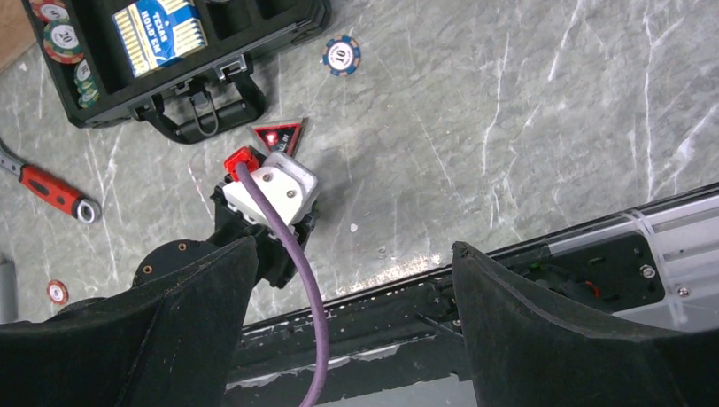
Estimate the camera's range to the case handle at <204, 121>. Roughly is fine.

Approximately 431 mm.

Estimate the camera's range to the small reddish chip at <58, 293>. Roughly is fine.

Approximately 590 mm.

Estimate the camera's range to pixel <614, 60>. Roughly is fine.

Approximately 330 mm.

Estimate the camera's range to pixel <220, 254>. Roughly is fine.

Approximately 124 mm.

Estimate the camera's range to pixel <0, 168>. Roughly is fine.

Approximately 571 mm.

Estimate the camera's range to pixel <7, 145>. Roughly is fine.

Approximately 557 mm.

